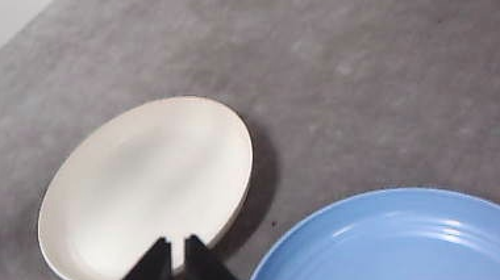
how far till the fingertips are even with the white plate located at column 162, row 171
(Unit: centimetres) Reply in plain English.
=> The white plate located at column 162, row 171 is 37.0 centimeters ahead.
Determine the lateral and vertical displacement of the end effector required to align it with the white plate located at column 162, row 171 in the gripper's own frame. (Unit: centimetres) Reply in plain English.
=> It's 1.1 centimeters to the left and 16.7 centimeters down.
